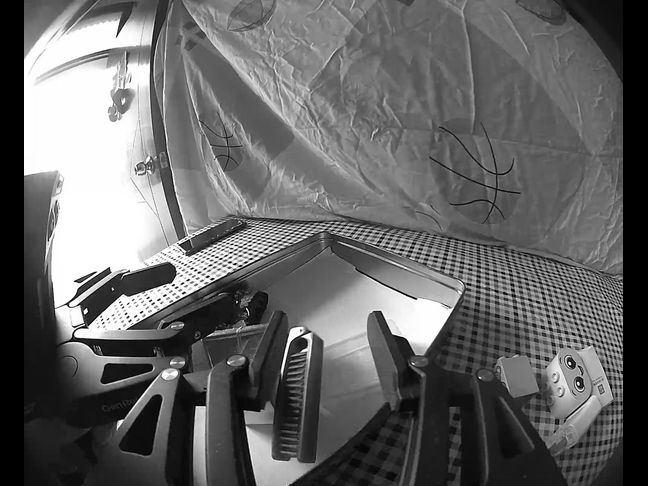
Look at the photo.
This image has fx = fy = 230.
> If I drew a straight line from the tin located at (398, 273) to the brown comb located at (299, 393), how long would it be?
Measured point to point, the tin located at (398, 273) and the brown comb located at (299, 393) are 0.19 m apart.
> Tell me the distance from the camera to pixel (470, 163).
The photo places pixel (470, 163) at a depth of 0.27 m.
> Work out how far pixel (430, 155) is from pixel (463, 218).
Pixel (430, 155) and pixel (463, 218) sit about 0.11 m from each other.
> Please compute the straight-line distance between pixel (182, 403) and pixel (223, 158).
Going straight from pixel (182, 403) to pixel (223, 158) covers 0.52 m.
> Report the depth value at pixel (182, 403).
From the lens, pixel (182, 403) is about 0.05 m away.
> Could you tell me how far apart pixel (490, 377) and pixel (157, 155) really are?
Taking depth into account, pixel (490, 377) and pixel (157, 155) are 0.84 m apart.
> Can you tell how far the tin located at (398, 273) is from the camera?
The tin located at (398, 273) lies at roughly 0.25 m from the camera.
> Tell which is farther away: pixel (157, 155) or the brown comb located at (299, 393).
Between pixel (157, 155) and the brown comb located at (299, 393), the greater distance from the camera belongs to pixel (157, 155).
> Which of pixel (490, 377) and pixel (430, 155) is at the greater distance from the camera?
Depth comparison of pixel (490, 377) and pixel (430, 155): the farther is pixel (430, 155).
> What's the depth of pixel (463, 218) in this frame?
The photo places pixel (463, 218) at a depth of 0.32 m.
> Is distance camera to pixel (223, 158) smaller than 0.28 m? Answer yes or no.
no
